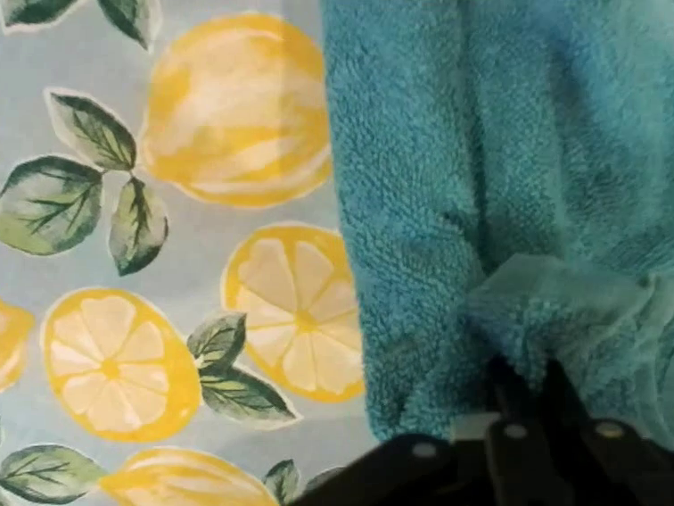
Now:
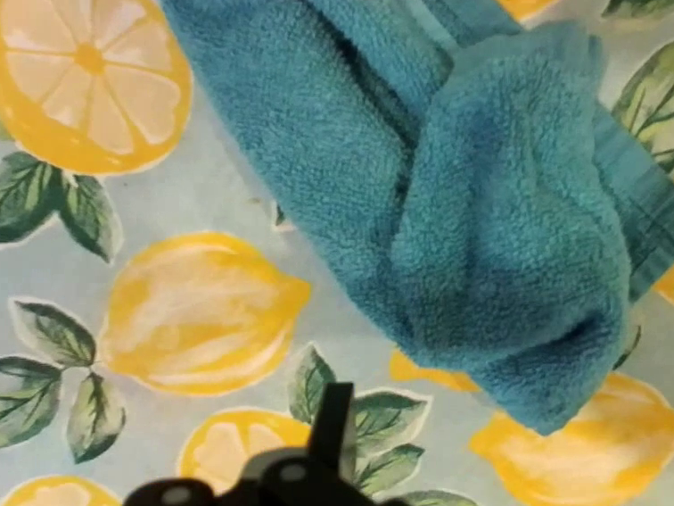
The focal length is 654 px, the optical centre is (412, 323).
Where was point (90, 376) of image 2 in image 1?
[131, 181]
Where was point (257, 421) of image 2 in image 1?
[303, 239]
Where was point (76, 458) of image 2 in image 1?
[120, 270]
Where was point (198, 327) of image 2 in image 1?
[243, 128]
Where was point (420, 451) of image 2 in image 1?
hidden
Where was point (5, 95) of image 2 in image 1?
out of view
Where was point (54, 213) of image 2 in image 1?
out of view
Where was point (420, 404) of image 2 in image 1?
hidden
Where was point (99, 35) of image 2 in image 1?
out of view
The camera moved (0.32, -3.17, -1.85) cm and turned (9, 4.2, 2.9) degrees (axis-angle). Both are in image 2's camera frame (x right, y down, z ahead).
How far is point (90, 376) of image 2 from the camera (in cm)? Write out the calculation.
Match in image 1: (131, 181)
Lens distortion: small
Corrected for the turn = (131, 181) rotated by (-9, -4.2, -2.9) degrees = (74, 298)
Disparity in y = 298 - 376 = -78 px
Pixels from centre = 298 - 323 = -25 px
Depth = (focal length × move down - pixels from centre × move ahead) / disparity = (654 × (-3.17) - (-25) × (-1.85)) / (-78) = (-2073.18 - 46.25) / (-78) = -2119.43 / (-78) = 27.2 cm
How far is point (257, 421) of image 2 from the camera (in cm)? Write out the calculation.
Match in image 1: (303, 239)
Lens distortion: small
Corrected for the turn = (303, 239) rotated by (-9, -4.2, -2.9) degrees = (252, 349)
Disparity in y = 349 - 421 = -72 px
Pixels from centre = 349 - 323 = 26 px
Depth = (focal length × move down - pixels from centre × move ahead) / disparity = (654 × (-3.17) - 26 × (-1.85)) / (-72) = (-2073.18 - (-48.1)) / (-72) = -2025.08 / (-72) = 28.1 cm
